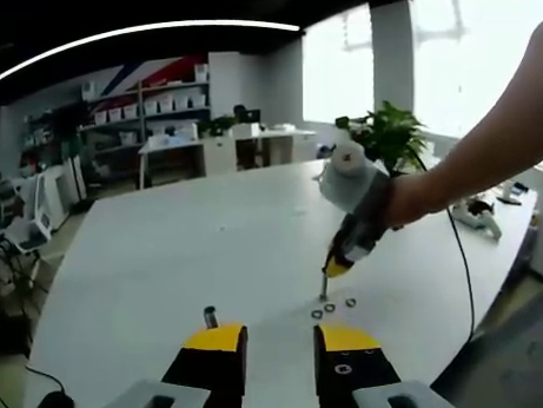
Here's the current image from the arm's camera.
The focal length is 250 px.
The distance from the camera to the stud at 210,314 is 0.30 m.
In camera coordinates, the point at 332,60 has a depth of 3.32 m.
distance from the point at 243,295 to the point at 179,177 is roughly 4.11 m
In this image, the depth of the point at 278,143 is roughly 3.76 m.
